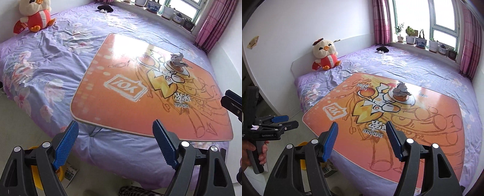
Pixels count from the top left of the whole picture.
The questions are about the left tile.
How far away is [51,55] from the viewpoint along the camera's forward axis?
57.4 cm

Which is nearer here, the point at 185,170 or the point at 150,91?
the point at 185,170

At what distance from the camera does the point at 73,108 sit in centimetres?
19.3

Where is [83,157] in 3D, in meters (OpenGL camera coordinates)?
(-0.146, -0.243, -0.389)

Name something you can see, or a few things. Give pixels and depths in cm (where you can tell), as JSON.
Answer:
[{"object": "orange folding table", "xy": [134, 103], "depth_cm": 23.2}, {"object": "purple flowered bed", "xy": [43, 59], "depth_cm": 54.4}, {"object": "yellow trash bin", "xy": [34, 170], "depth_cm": 40.0}, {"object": "flat printed box", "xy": [69, 172], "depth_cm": 55.4}, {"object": "plush chick", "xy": [34, 14]}]

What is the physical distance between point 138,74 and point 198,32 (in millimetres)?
1837

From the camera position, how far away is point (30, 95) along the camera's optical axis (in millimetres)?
406

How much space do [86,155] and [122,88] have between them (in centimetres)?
31.4

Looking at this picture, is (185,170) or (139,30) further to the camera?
(139,30)

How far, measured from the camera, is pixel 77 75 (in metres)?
0.545

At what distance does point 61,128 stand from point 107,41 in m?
0.372

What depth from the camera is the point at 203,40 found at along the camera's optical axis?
1.194 meters

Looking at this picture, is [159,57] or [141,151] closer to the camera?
[159,57]

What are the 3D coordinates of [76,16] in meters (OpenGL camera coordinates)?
(-0.519, 0.971, -0.993)

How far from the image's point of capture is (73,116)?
0.184 meters

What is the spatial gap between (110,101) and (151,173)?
0.364m

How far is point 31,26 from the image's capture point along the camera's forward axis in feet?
1.914

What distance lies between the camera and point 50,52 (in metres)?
0.587
